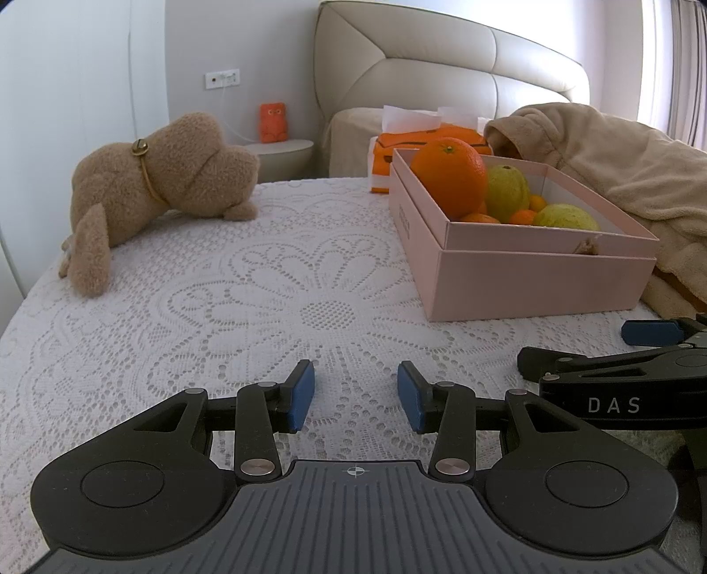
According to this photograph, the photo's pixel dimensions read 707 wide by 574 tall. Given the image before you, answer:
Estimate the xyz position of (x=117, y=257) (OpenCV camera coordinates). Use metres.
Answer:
(-0.235, -0.034, 0.264)

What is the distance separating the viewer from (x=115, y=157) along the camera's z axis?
0.238 metres

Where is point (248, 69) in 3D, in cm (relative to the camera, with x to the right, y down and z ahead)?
(-50.9, -105.2, 124.9)

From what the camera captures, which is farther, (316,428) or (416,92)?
(416,92)

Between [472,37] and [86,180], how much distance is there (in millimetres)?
1770

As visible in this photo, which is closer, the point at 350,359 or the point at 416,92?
the point at 350,359

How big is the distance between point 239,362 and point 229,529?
0.137m

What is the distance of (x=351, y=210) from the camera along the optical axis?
34.7 centimetres

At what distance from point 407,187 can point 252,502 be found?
0.253m

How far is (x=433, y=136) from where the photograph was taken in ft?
1.209

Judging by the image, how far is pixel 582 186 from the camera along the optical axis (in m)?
0.273

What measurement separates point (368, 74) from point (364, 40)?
171 millimetres

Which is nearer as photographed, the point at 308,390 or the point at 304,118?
the point at 308,390

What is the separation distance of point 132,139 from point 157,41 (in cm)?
58.5

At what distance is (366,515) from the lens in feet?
0.158

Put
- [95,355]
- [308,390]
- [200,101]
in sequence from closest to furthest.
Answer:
[308,390] < [95,355] < [200,101]

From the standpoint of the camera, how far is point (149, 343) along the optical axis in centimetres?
17.9

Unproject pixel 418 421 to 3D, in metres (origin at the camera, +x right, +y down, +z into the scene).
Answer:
(0.020, 0.041, 0.098)

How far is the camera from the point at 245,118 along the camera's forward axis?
54.75 inches

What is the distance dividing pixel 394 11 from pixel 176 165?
149.2cm

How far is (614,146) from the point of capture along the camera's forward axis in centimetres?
26.7

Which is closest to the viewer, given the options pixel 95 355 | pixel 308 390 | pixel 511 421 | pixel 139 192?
pixel 511 421

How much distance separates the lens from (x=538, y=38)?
1.352 m
